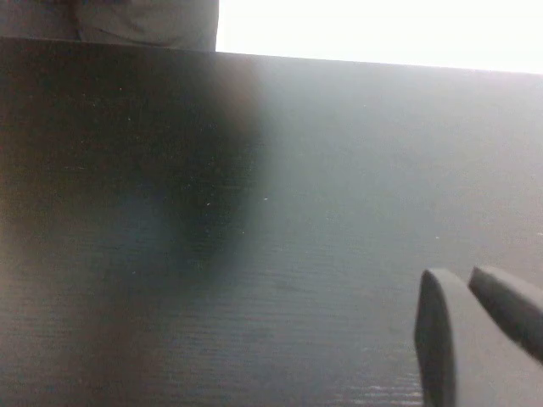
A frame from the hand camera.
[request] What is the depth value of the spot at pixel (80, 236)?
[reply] 367 millimetres, roughly.
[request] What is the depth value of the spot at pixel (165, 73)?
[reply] 541 millimetres, roughly.
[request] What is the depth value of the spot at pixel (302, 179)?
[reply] 436 millimetres, roughly.
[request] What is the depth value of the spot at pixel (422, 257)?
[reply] 382 millimetres, roughly.
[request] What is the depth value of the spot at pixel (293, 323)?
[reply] 324 millimetres, roughly.
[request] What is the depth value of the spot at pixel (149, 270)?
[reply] 351 millimetres, roughly.
